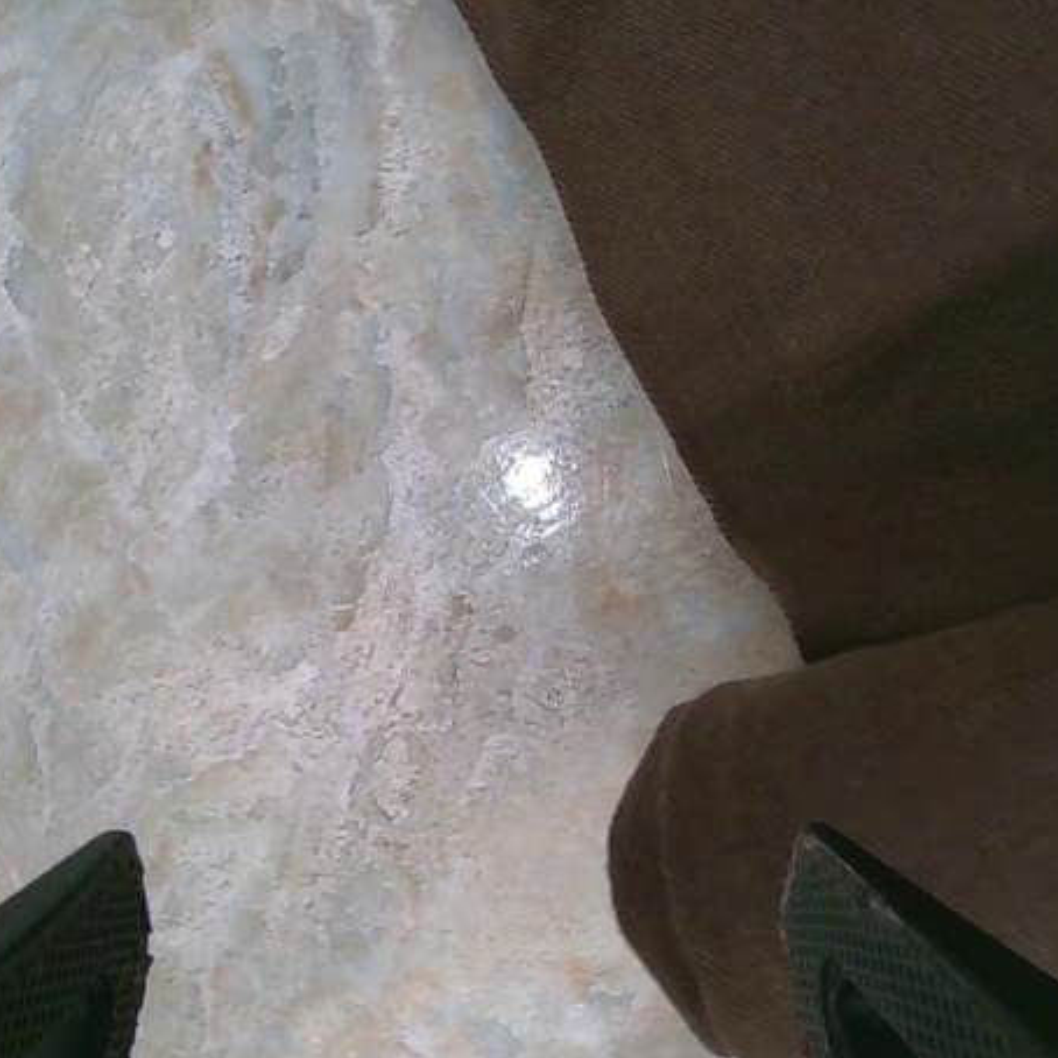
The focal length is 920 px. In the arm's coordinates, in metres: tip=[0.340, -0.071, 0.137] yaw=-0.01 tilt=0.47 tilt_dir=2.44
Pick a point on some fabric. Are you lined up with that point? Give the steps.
Fabric: pixel (884, 231)
Going straight down, the gripper lands at: (664, 615)
Offset right in the image ≈ 0.041 m
Offset up in the image ≈ 0.080 m
Image right, in the arm's axes = (cos(yaw), sin(yaw)) = (cos(-0.01), sin(-0.01)) = (1.000, -0.010)
Image up, in the arm's axes = (-sin(yaw), cos(yaw)) = (0.010, 1.000)
Move = offset right * image right + offset up * image up = 0.041 * (1.000, -0.010) + 0.080 * (0.010, 1.000) = (0.042, 0.080) m
Goal = tip + move = (0.340, -0.071) + (0.042, 0.080) = (0.382, 0.009) m
Distance to move = sqrt(0.042^2 + 0.080^2) = 0.090 m
Lined up (within 0.02 m)? 0.090 >= 0.02, so no
